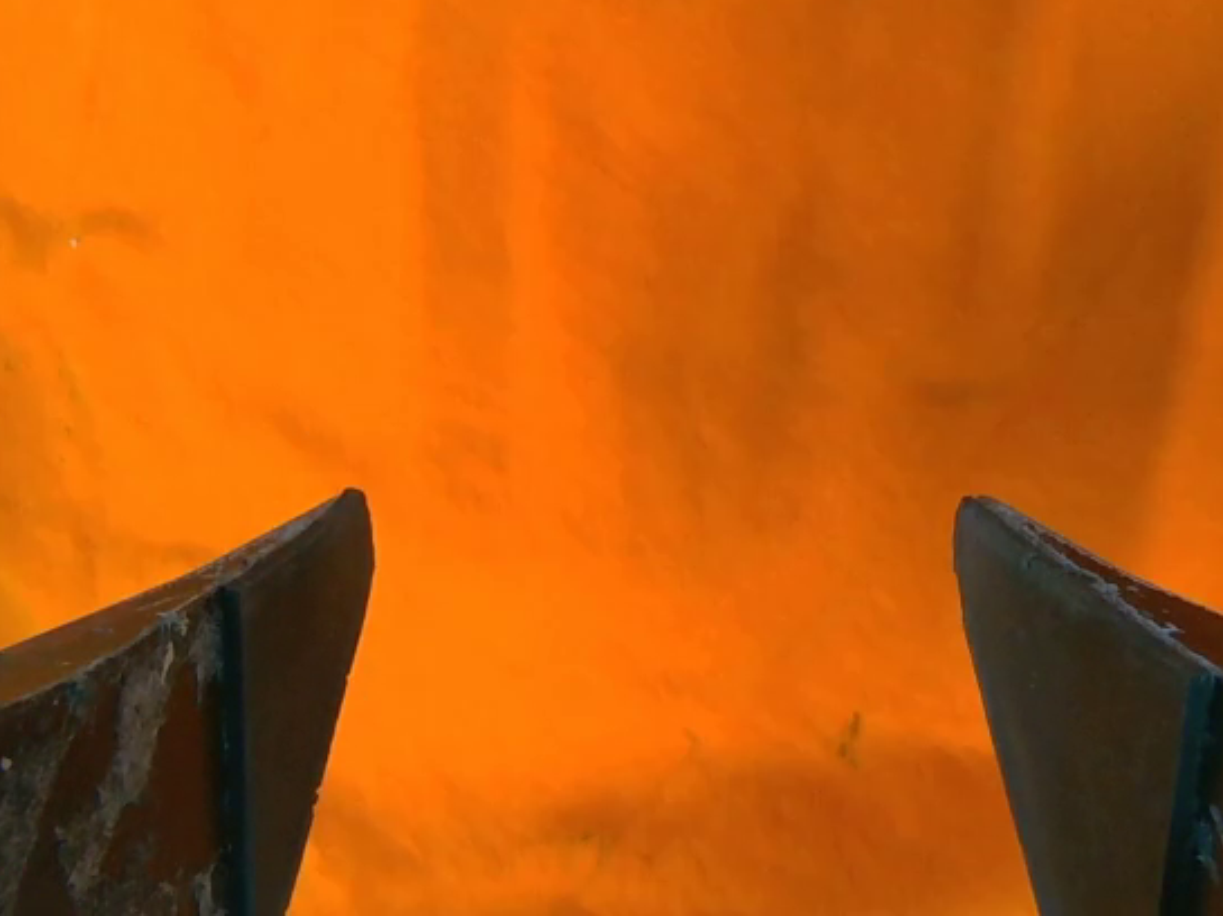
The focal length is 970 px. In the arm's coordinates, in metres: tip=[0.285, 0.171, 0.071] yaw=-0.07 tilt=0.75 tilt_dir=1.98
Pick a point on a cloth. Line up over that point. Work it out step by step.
Cloth: at (676, 203)
Spot straight below the gripper: (770, 430)
Offset right in the picture ≈ -0.019 m
Offset up in the picture ≈ 0.045 m
Picture right, in the arm's axes = (cos(yaw), sin(yaw)) = (cos(-0.07), sin(-0.07)) = (0.998, -0.070)
Picture up, in the arm's axes = (-sin(yaw), cos(yaw)) = (0.070, 0.998)
Move = offset right × picture right + offset up × picture up = -0.019 × (0.998, -0.070) + 0.045 × (0.070, 0.998) = (-0.016, 0.046) m
Target = tip + move = (0.285, 0.171) + (-0.016, 0.046) = (0.269, 0.217) m
Length of the move = √((-0.016)² + 0.046²) = 0.049 m
Already lined up (within 0.02 m)? 0.049 ≥ 0.02, so no
